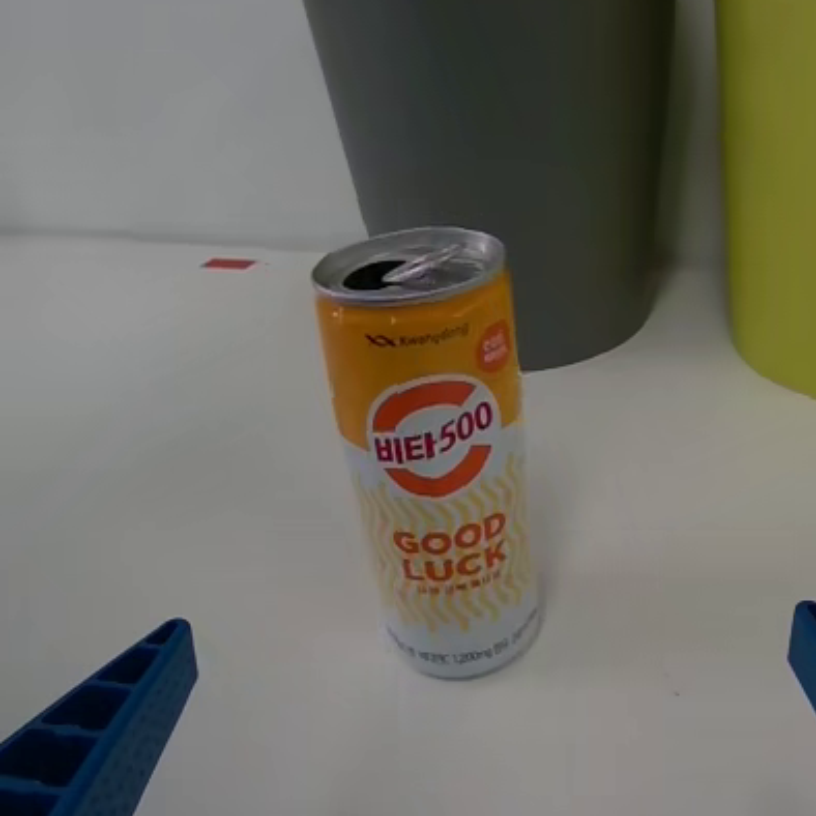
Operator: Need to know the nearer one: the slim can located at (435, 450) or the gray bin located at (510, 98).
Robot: slim can
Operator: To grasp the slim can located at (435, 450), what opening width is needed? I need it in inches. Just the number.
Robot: 1.9
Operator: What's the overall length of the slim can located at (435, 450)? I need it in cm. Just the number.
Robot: 13.7
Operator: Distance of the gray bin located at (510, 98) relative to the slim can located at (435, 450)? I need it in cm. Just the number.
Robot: 21.2
